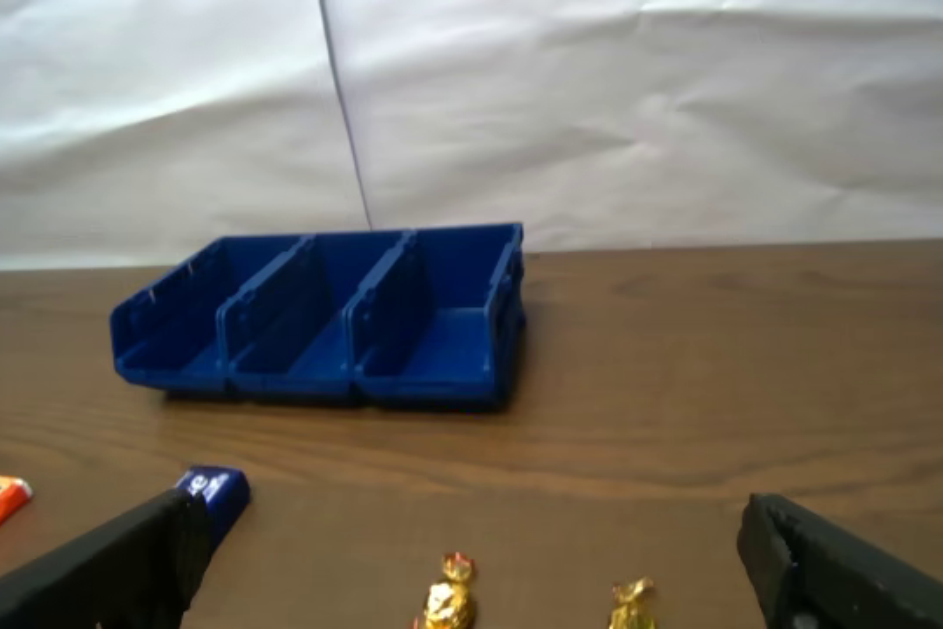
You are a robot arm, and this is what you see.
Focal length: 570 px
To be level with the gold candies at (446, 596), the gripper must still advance 97 millimeters.
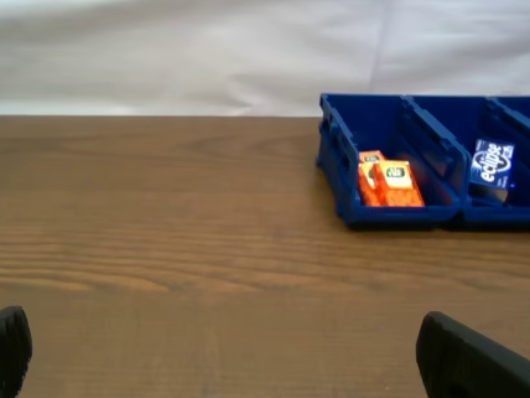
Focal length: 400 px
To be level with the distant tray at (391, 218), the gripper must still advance 247 millimeters.
